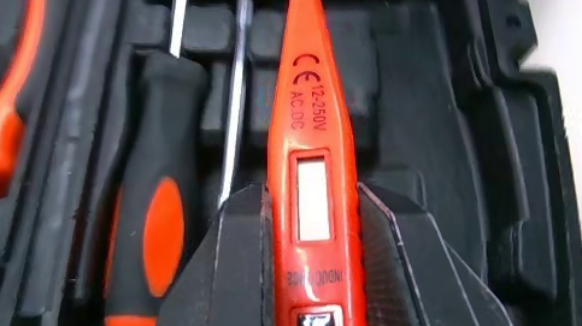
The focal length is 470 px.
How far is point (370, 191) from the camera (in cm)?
8.7
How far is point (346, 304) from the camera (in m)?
0.079
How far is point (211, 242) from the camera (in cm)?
7.3
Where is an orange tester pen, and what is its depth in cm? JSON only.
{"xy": [310, 106], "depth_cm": 10.0}
